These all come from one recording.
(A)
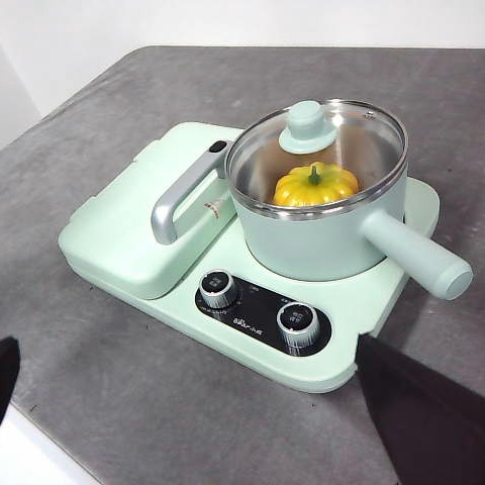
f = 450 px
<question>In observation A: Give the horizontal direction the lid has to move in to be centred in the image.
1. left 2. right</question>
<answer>1. left</answer>
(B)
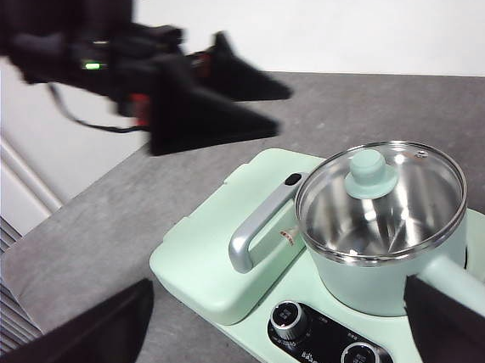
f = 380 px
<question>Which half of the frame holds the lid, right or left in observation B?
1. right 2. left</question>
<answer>1. right</answer>
